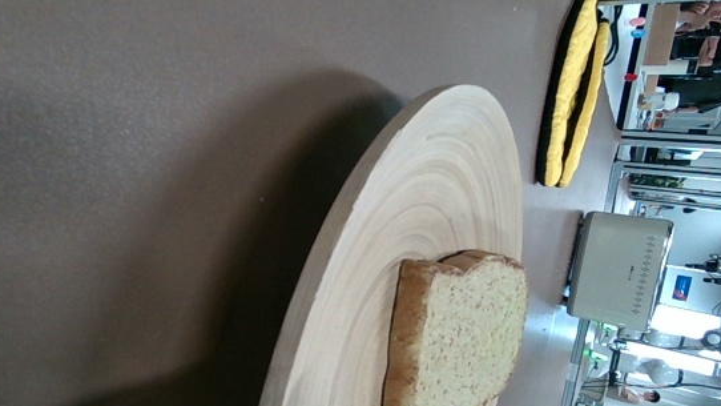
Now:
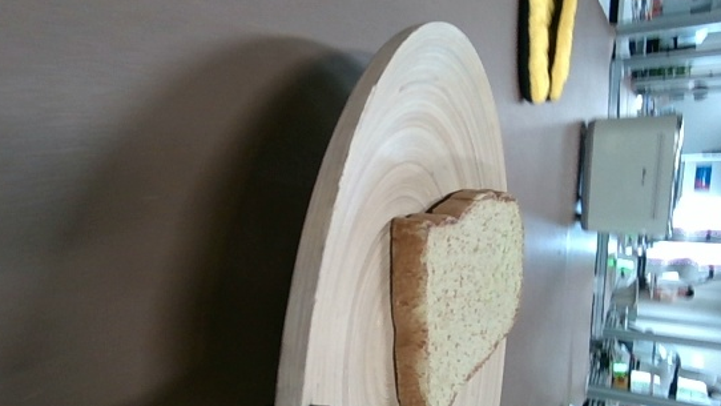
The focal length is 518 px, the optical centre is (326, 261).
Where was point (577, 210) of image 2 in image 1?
[565, 294]
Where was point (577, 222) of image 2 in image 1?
[564, 306]
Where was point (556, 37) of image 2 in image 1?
[574, 132]
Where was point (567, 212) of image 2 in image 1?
[556, 293]
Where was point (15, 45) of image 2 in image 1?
[198, 63]
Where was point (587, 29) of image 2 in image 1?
[597, 129]
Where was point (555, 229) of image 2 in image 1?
[543, 307]
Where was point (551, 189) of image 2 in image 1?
[546, 268]
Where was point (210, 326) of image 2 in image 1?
[272, 320]
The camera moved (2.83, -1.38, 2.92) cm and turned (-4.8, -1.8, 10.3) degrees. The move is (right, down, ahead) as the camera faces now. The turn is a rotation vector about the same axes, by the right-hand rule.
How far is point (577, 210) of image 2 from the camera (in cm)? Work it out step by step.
Same point in image 1: (565, 294)
Lens distortion: small
Without the rotation = (565, 294) rotated by (4.8, 1.8, -10.3) degrees = (584, 205)
Shift in x = 584 - 577 = 7 px, too small to triangulate
Estimated depth ≈ 113.3 cm
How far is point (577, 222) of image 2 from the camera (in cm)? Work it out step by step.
Same point in image 1: (564, 306)
Lens distortion: small
Without the rotation = (564, 306) rotated by (4.8, 1.8, -10.3) degrees = (584, 218)
Shift in x = 584 - 577 = 7 px, too small to triangulate
Estimated depth ≈ 115.3 cm
